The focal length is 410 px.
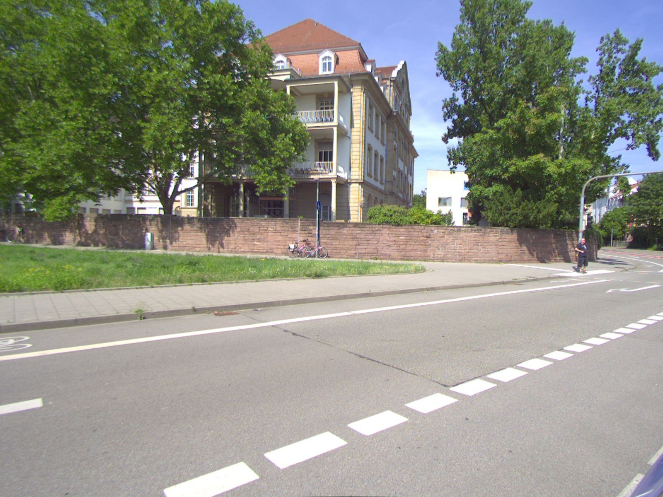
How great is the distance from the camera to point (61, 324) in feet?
23.7

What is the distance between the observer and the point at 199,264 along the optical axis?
1670cm

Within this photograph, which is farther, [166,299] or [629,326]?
[166,299]

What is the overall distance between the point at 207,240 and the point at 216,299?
18629 mm

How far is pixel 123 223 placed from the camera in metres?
29.6

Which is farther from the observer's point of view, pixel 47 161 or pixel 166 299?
pixel 47 161

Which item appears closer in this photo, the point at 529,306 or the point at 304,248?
the point at 529,306

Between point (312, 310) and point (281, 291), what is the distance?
6.82 feet

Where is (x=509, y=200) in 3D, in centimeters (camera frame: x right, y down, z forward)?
(1160, -301, 2622)

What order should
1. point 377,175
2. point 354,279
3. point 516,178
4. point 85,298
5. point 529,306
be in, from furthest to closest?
point 377,175 → point 516,178 → point 354,279 → point 529,306 → point 85,298

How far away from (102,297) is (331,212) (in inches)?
1043

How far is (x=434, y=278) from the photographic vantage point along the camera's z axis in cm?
1524

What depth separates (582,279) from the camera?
1751 cm

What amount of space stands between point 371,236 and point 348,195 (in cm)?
1298

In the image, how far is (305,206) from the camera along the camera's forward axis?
38.9 m

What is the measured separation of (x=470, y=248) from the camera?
2585 centimetres

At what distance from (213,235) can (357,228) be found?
31.0 feet

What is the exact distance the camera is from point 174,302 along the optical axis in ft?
29.4

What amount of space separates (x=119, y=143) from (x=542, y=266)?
90.3 feet

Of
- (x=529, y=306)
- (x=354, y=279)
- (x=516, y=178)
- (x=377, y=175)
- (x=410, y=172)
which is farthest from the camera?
(x=410, y=172)

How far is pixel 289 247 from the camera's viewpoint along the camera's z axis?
2466 cm

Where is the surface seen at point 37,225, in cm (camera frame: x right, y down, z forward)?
(-2288, -171, 3324)

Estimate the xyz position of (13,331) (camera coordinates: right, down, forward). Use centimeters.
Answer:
(-505, 127, 683)
